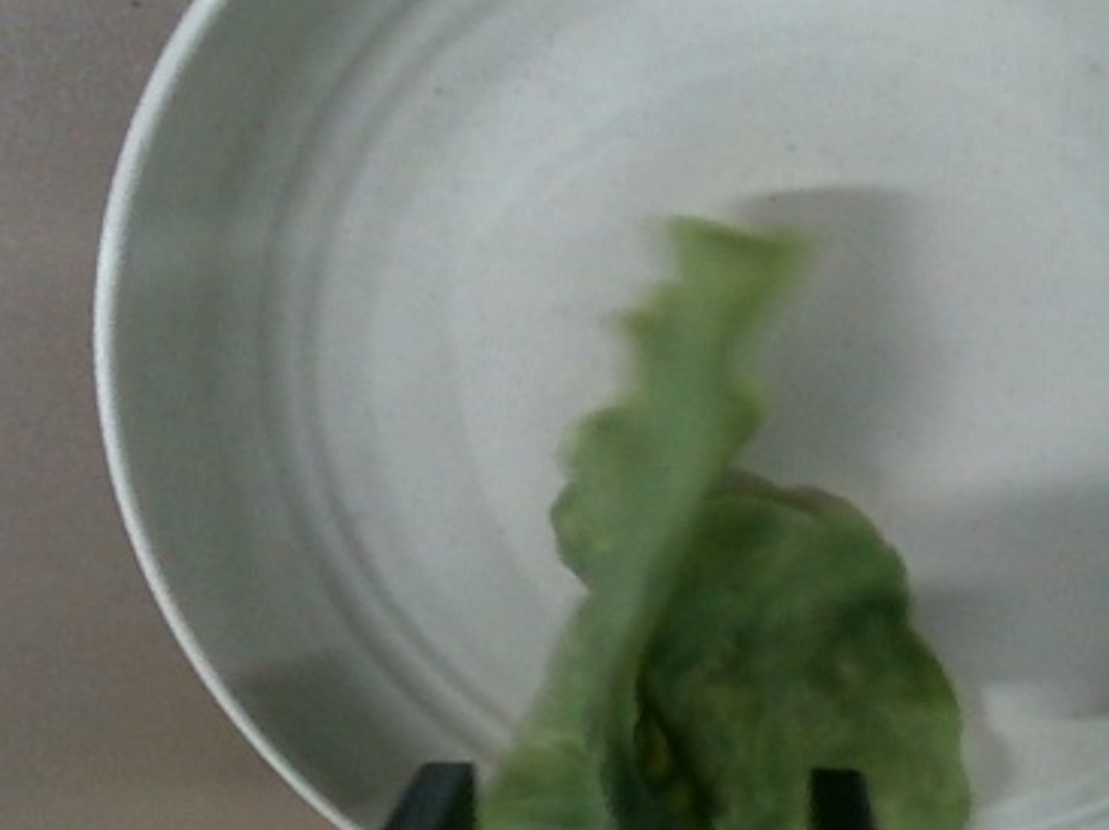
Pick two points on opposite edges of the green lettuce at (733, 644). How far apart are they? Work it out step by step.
Physical span ≈ 5.3 cm
Endpoints: (579, 607), (953, 698)
Apparent span = √((953 − 579)² + (698 − 607)²) = 385 px
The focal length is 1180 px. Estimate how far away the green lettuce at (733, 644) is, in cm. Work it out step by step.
Depth = focal length × physical span ÷ apparent span = 1180 × 5.3 ÷ 385 = 16.2 cm
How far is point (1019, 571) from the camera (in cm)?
17.9
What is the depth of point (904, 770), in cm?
15.9
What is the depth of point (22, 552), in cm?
21.0
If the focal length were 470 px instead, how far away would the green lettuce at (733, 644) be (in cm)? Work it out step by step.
Depth = focal length × physical span ÷ apparent span = 470 × 5.3 ÷ 385 = 6.5 cm
